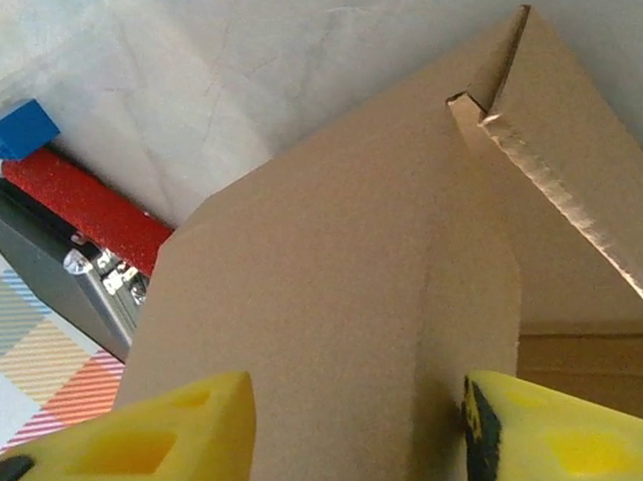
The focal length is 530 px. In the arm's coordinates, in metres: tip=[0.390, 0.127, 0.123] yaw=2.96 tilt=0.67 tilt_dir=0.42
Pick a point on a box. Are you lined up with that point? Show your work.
Box: pixel (368, 269)
Where the gripper would land if it went straight down: (392, 344)
Error right in the picture ≈ -0.014 m
Error up in the picture ≈ -0.005 m (as if seen from straight overhead; perspective puts the point's pixel above the landing spot)
Picture right, in the arm's axes = (cos(yaw), sin(yaw)) = (cos(2.96), sin(2.96)) = (-0.984, 0.181)
Picture up, in the arm's axes = (-sin(yaw), cos(yaw)) = (-0.181, -0.984)
Move = error right × picture right + error up × picture up = -0.014 × (-0.984, 0.181) + (-0.005) × (-0.181, -0.984) = (0.015, 0.002) m
Goal = tip + move = (0.390, 0.127) + (0.015, 0.002) = (0.405, 0.129) m
Length of the move = √(0.015² + 0.002²) = 0.015 m
Lined up (within 0.02 m)? 0.015 < 0.02, so yes
